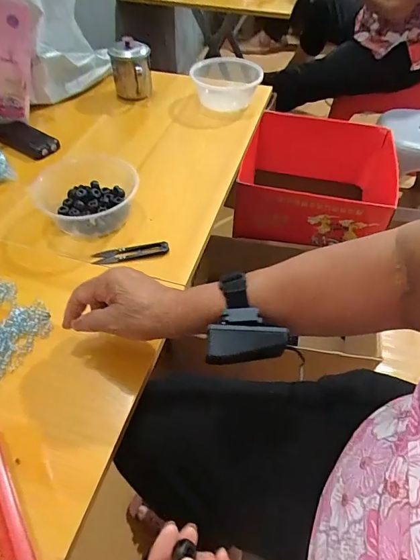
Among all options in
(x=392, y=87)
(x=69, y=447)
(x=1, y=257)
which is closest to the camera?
(x=69, y=447)

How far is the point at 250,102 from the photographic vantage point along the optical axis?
0.77 metres

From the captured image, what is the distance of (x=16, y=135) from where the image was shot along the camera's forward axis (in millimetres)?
684

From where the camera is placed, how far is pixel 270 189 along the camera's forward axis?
0.86 meters

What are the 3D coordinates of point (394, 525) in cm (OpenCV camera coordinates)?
(11.4, 15.1, 23.7)

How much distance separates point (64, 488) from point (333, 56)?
1419 millimetres

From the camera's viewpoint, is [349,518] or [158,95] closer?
[349,518]

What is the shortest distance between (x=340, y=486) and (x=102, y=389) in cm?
24.3

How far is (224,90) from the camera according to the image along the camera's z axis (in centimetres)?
73.5

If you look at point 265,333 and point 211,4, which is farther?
point 211,4

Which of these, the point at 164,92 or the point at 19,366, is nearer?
the point at 19,366

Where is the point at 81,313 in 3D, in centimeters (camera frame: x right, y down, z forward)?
(-13.7, 3.5, 41.1)

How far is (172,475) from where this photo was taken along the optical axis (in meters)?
0.41

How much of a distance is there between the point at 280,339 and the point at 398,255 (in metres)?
0.12

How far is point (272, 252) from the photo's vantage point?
95.4cm

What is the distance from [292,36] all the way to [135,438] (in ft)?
7.81

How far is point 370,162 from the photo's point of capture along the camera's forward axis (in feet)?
3.53

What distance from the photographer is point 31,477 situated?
0.35 m

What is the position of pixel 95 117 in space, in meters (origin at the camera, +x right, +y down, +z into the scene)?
(-0.228, -0.323, 0.767)

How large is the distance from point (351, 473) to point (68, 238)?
44.3 centimetres

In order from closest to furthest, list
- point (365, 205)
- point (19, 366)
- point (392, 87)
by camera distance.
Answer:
point (19, 366), point (365, 205), point (392, 87)

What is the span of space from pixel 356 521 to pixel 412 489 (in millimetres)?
66

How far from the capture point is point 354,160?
1084 mm
